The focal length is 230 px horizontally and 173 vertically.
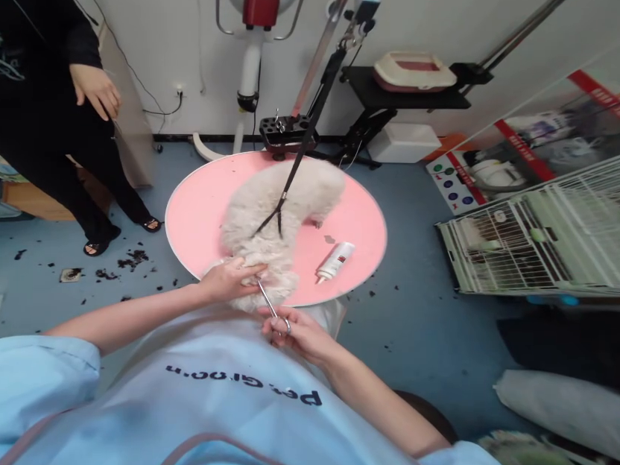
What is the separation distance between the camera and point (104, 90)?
424 mm

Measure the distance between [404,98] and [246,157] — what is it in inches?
45.34

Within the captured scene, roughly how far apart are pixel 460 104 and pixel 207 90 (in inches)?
57.43

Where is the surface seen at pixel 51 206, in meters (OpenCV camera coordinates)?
(-1.664, -0.231, 1.121)

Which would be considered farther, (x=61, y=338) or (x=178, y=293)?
(x=178, y=293)

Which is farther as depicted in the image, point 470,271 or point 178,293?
point 470,271

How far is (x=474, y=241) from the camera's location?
1937mm

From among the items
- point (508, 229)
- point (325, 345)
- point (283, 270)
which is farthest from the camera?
point (508, 229)

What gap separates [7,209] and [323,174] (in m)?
1.86

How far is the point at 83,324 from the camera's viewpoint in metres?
0.23

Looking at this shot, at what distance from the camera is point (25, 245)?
1092 millimetres

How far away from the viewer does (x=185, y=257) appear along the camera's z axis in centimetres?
60.8

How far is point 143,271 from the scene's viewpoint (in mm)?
1269

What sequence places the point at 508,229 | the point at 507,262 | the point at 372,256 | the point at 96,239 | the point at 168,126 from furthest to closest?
the point at 507,262
the point at 508,229
the point at 168,126
the point at 96,239
the point at 372,256

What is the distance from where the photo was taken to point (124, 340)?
26.0 cm

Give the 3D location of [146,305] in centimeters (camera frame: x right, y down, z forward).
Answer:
(-24.7, 15.0, 30.7)

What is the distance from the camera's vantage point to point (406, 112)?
1.99 m

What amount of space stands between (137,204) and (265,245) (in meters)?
1.20

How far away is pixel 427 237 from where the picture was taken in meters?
2.27

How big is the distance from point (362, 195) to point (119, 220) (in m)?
1.53

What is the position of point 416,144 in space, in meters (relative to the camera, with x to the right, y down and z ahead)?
(0.801, -0.939, 2.183)

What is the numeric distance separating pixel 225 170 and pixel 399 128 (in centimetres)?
176.8

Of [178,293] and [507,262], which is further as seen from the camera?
[507,262]
